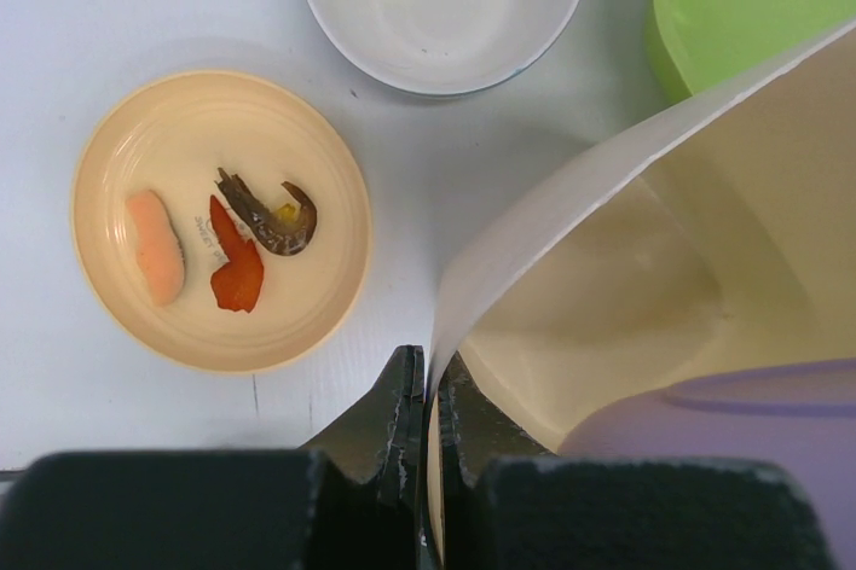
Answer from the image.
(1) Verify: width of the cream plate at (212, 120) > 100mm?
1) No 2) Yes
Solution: 2
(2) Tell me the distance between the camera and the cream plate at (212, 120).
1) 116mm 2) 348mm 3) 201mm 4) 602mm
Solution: 2
